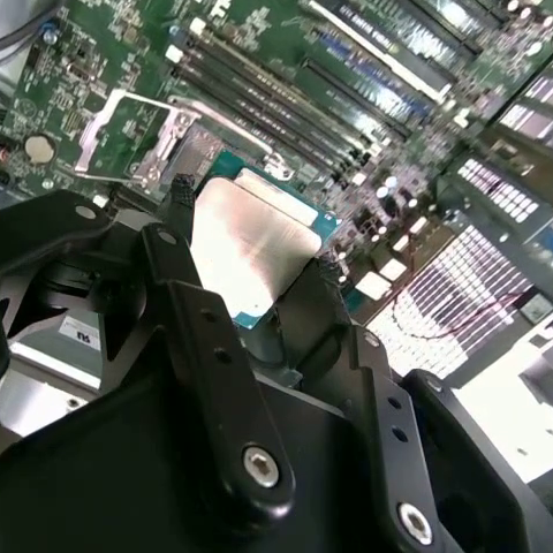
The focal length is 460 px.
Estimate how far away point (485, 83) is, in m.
0.297
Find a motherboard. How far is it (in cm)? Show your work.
Position in the image: (349, 98)
Endpoints: (2, 129), (482, 129)
Apparent size = 482 - 2 = 480 px
Actual size ~ 30.9 cm
Depth = focal length * actual size / apparent size = 460 * 30.9 / 480 = 29.6 cm
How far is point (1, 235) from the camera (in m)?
0.088
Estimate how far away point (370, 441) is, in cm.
7.9
